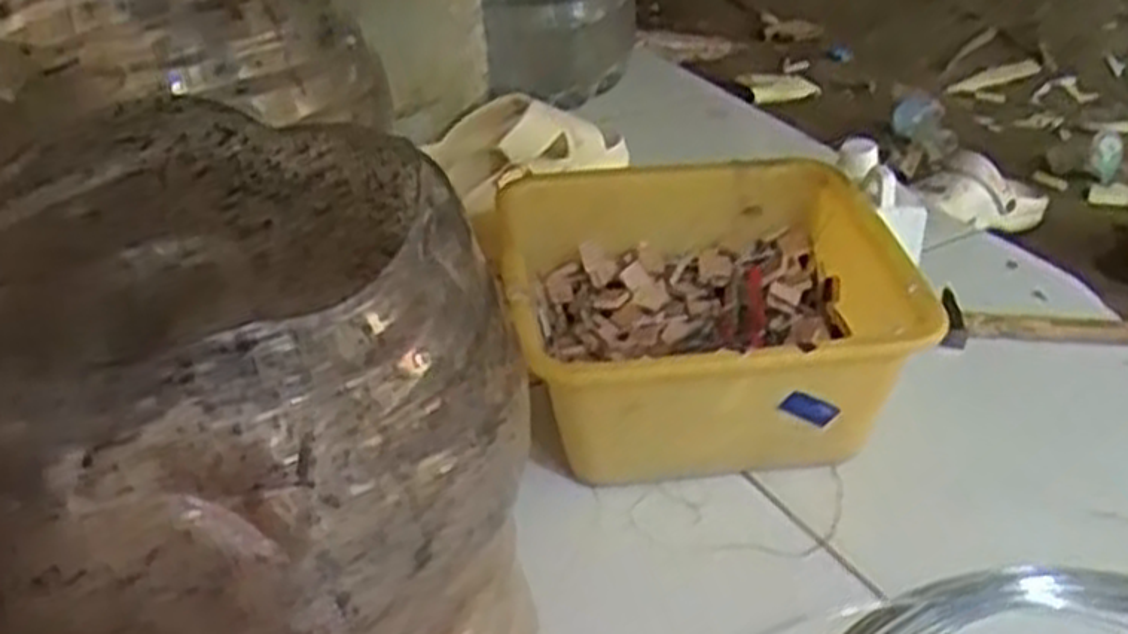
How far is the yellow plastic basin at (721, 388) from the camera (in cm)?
84.9
